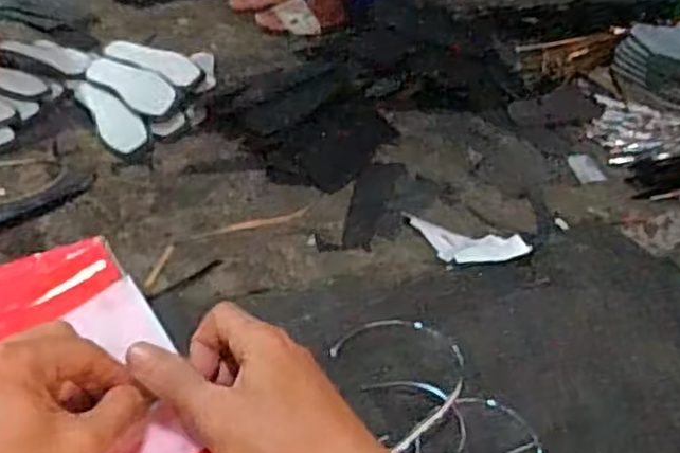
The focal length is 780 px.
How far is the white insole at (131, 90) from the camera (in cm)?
161.7
